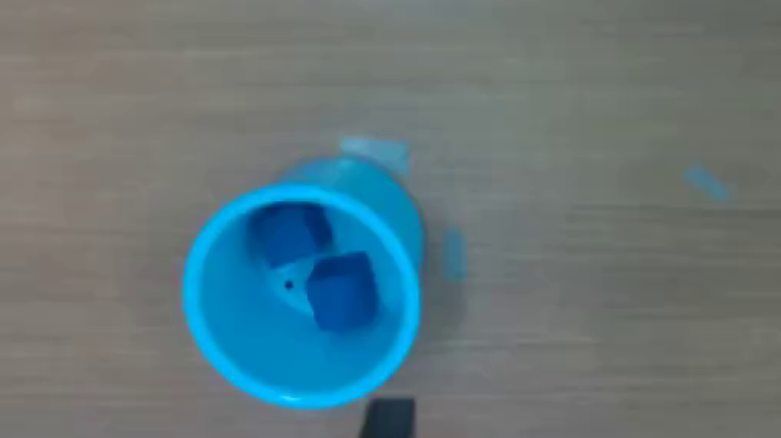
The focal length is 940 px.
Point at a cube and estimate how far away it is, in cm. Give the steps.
Pixel: (343, 297)
Edges: (333, 256), (351, 329)
Span in pixels = √((351 - 333)² + (329 - 256)²) = 75 px
True span ≈ 3.6 cm
Distance from the camera = focal length · true span / span in pixels = 940 · 3.6 / 75 = 45.1 cm
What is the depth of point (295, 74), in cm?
44.8
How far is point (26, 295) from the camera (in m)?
0.48
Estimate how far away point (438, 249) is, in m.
0.46
